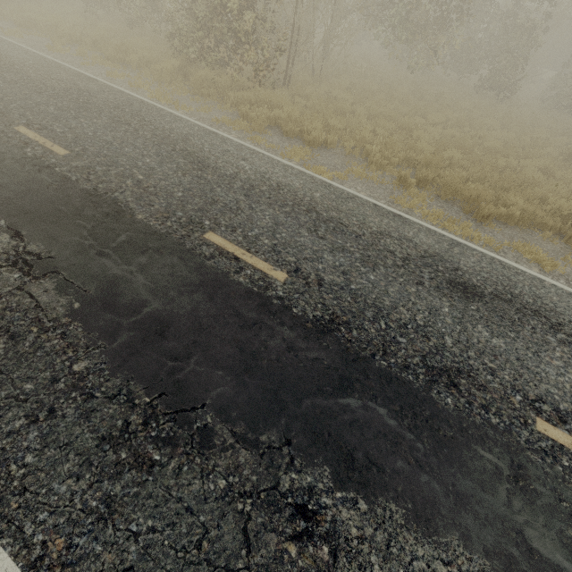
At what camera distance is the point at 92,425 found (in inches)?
103

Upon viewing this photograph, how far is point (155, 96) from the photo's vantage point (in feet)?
29.2

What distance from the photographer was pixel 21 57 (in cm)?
884

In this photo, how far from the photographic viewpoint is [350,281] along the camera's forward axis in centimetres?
443

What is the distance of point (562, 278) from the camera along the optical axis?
6.03m

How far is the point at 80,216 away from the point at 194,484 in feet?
13.4

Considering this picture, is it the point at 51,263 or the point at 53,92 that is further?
the point at 53,92

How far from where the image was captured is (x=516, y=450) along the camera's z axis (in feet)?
10.0

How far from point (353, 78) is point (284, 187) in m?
13.7

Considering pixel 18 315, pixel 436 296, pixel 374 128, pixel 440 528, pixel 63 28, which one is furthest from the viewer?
pixel 63 28

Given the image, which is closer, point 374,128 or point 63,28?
point 374,128

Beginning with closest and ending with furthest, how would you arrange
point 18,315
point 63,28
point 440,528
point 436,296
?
point 440,528, point 18,315, point 436,296, point 63,28

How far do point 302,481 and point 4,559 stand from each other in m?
2.21

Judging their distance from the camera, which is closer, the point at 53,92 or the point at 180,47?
the point at 53,92

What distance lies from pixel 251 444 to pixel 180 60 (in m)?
12.9

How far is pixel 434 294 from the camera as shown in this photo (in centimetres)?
457

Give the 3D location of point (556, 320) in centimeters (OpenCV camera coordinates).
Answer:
(445, 57, 471)

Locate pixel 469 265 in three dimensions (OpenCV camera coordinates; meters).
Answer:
(3.45, -0.38, 5.38)

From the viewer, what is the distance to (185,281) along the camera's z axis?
3.85m

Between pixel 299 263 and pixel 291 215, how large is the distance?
1.32 meters

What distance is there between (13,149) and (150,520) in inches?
260

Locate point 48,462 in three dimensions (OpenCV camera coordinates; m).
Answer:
(-1.99, 1.48, 2.40)

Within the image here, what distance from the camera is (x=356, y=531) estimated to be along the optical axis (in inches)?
94.4
